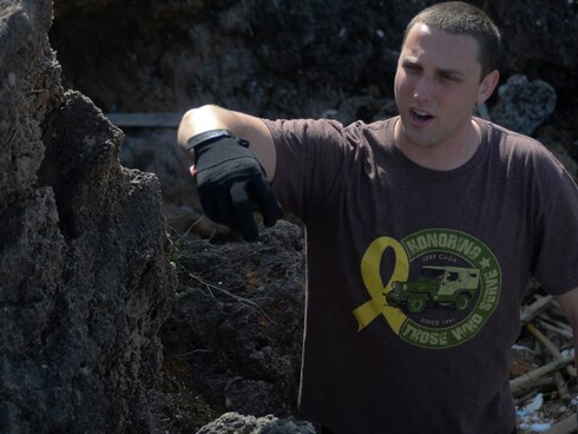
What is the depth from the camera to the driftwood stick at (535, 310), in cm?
660.5
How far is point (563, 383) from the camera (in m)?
6.04
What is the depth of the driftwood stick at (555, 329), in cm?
652.0
